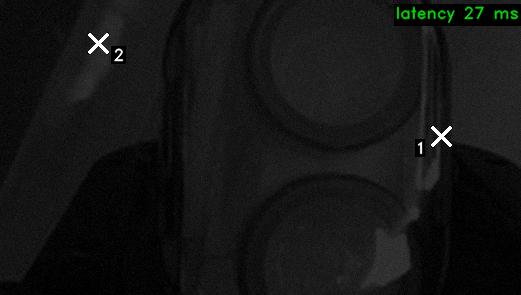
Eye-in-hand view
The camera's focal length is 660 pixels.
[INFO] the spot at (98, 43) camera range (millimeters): 148
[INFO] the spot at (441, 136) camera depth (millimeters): 94
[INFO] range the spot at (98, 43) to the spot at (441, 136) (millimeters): 85
